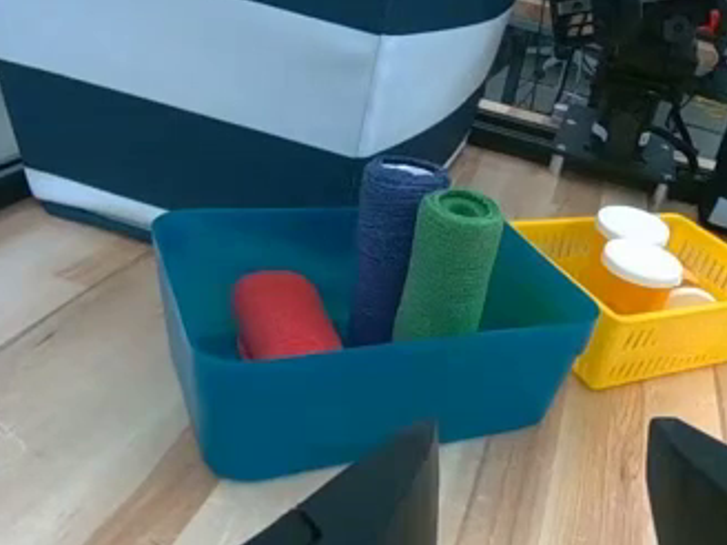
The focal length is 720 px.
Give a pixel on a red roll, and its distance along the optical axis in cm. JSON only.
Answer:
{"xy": [287, 315], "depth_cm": 34.5}

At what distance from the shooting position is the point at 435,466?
9.1 centimetres

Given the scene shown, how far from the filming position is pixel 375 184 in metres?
0.340

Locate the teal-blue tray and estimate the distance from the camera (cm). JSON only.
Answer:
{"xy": [373, 388], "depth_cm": 29.2}

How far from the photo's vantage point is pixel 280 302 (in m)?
0.356

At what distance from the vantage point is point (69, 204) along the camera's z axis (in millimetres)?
481

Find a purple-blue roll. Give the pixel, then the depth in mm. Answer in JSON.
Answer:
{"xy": [395, 240], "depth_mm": 342}

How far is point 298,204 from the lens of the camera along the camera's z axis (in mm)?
416

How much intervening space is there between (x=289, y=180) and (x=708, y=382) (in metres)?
0.273

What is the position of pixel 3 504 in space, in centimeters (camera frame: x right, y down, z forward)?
(-13.1, 8.6, 28.5)

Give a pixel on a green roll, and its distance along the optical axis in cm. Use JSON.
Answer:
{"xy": [448, 266], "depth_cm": 31.1}

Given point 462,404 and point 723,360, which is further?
point 723,360

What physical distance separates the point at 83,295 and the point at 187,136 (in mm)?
102

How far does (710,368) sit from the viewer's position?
0.418 meters

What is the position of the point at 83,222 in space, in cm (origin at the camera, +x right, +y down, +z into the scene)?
(-17.1, -3.0, 48.5)

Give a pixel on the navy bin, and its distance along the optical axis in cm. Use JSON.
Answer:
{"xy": [218, 45], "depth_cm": 38.7}

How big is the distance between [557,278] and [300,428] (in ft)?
0.502

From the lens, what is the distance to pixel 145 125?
0.429 metres

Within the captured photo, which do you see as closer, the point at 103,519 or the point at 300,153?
the point at 103,519

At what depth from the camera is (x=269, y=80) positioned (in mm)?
386

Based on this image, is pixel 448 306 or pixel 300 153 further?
pixel 300 153

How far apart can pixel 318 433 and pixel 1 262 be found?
233 mm
